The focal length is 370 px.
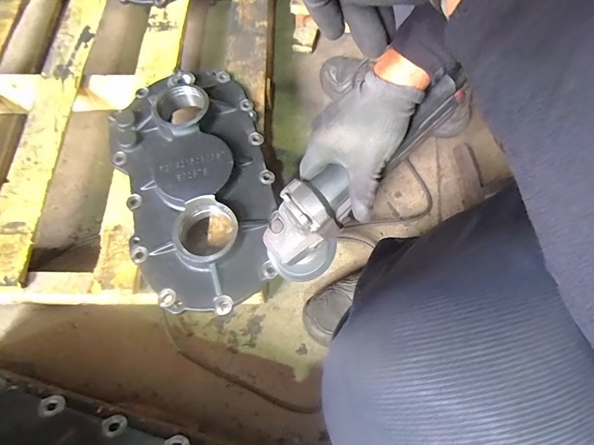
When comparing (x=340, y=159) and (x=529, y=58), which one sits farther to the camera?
(x=340, y=159)

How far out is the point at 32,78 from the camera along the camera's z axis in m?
0.668

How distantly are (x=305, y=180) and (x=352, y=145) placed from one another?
80 mm

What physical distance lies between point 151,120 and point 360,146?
0.360 meters

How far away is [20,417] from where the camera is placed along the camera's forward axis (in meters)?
0.375

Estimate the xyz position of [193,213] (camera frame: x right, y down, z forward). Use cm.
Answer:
(-14.1, -1.3, 51.0)

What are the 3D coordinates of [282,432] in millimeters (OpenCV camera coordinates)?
(-20, 291, 517)

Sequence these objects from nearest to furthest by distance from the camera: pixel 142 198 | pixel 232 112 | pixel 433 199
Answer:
pixel 142 198 < pixel 232 112 < pixel 433 199

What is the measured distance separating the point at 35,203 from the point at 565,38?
63.4cm

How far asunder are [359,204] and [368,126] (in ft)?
0.272

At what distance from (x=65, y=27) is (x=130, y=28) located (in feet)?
0.603

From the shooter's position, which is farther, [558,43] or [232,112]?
[232,112]

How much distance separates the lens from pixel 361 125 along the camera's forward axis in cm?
35.3

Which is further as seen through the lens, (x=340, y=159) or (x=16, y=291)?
(x=16, y=291)

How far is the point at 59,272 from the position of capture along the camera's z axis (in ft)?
1.684

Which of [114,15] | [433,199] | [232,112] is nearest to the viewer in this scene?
[232,112]

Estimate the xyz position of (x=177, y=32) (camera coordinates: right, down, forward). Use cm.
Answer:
(-22.3, -35.4, 69.7)

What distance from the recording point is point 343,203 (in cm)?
40.3

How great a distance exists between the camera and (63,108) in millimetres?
621

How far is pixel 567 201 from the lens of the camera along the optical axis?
11.4 centimetres

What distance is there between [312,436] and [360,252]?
0.930 ft

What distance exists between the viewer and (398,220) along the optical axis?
649 millimetres

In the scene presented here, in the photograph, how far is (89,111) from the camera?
2.424 ft
